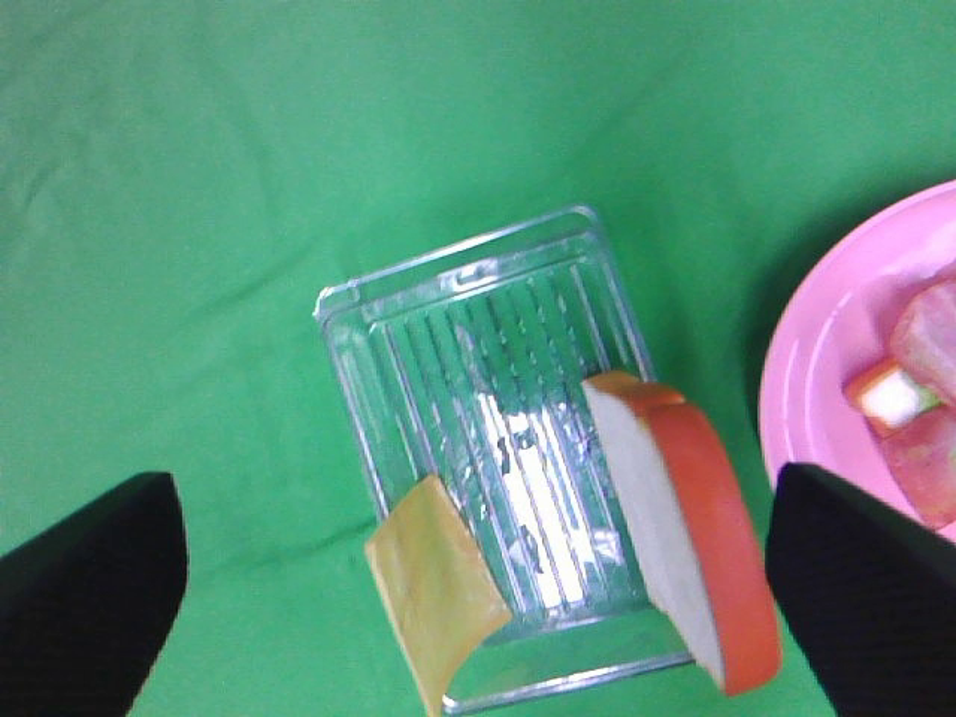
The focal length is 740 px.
**For alignment with the bread slice at (672, 474), what lateral step should the arm take?
A. left 6.2 cm
B. right 6.2 cm**
B.

**whats the distance to the round pink plate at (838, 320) from the gripper fingers
A. 176.7 cm
B. 94.7 cm
C. 50.7 cm
D. 27.2 cm**
D.

**Does the TCP fall short of the bread slice at (672, 474) after 4 cm along its heading?
A. Yes
B. No**
A.

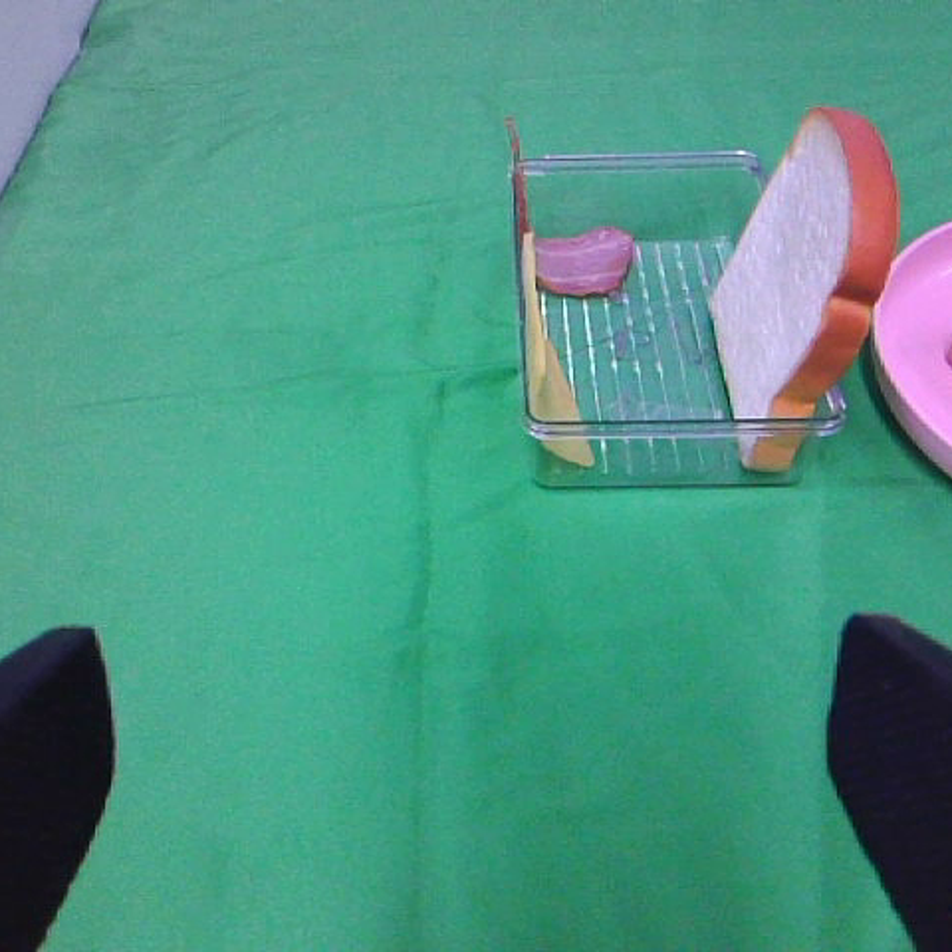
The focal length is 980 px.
**For alignment with the bread slice at (804, 276), what lateral step should the arm take?
A. right 14.0 cm
B. left 14.0 cm**
A.

**Does the TCP fall short of the bread slice at (804, 276) after 14 cm along its heading?
A. Yes
B. No**
A.

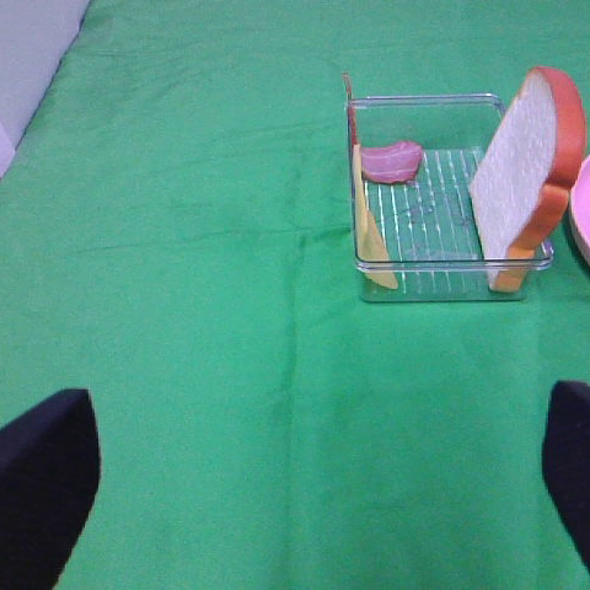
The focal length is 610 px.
**For alignment with the bread slice at (527, 171), what lateral step should the arm take?
A. left 14.0 cm
B. right 14.0 cm**
B.

**Does the TCP fall short of the bread slice at (527, 171) after 44 cm along its heading?
A. No
B. Yes**
A.

